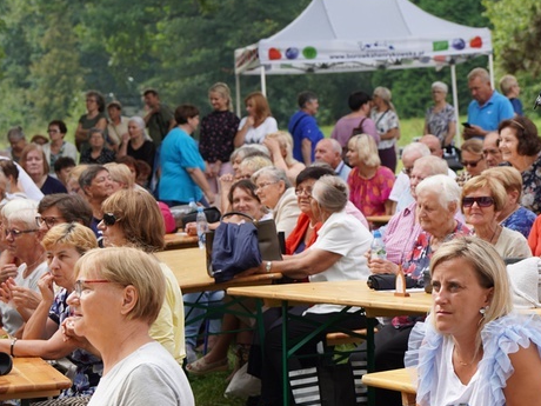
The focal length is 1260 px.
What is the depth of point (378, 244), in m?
6.686
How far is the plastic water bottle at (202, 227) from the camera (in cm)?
915.6
